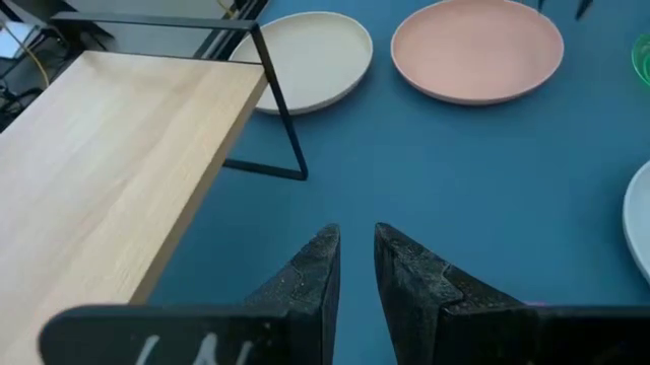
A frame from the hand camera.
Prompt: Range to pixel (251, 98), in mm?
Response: approx. 239 mm

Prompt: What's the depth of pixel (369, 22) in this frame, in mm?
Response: approx. 501 mm

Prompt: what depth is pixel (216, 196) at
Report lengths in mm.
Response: approx. 374 mm

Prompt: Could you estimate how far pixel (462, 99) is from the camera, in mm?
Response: approx. 365 mm

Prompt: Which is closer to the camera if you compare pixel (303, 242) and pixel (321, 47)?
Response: pixel (303, 242)

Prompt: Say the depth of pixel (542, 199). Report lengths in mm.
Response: approx. 308 mm

